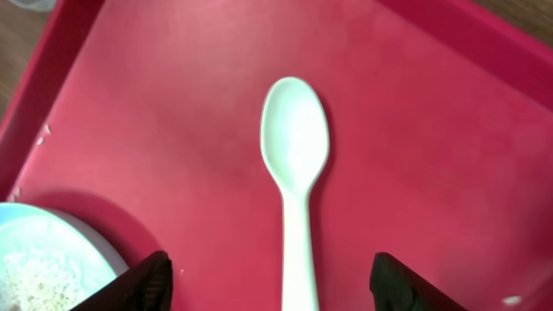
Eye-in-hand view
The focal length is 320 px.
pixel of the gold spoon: Not in this picture
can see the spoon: YES
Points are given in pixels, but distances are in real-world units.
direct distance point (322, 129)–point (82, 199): 0.158 m
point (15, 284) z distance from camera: 0.219 m
